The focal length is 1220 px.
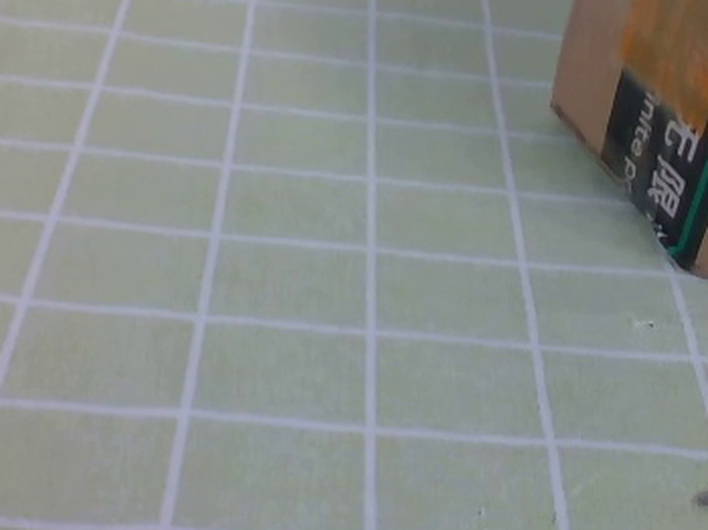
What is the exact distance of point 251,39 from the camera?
1.578 ft

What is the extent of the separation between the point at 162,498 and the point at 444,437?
74mm

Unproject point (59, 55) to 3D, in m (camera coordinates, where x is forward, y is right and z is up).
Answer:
(0.455, -0.105, 0.075)

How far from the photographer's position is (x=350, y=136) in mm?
432

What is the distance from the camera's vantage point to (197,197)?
0.39 meters

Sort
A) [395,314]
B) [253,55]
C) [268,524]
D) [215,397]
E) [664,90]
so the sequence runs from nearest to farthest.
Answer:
[268,524] < [215,397] < [395,314] < [664,90] < [253,55]

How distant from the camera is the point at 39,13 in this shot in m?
0.48

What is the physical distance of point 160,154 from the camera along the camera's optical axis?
41.1 cm

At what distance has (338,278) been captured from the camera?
1.206 feet

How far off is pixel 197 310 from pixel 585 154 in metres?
0.16

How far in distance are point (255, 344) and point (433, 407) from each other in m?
0.05

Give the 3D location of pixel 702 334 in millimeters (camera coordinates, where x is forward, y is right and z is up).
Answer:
(361, 104, -21)

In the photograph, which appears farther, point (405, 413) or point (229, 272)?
point (229, 272)

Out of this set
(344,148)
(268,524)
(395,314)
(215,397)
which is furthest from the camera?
(344,148)

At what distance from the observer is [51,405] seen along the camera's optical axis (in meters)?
0.31

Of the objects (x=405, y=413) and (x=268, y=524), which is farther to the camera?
(x=405, y=413)

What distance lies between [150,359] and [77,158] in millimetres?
100

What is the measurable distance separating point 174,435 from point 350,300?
75 mm

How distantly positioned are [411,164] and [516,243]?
5.3cm

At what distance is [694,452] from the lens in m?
0.32

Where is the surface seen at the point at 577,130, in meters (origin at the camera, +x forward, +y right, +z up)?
(0.440, 0.080, 0.048)

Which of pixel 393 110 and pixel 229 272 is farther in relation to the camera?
pixel 393 110

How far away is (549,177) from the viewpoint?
1.388 ft
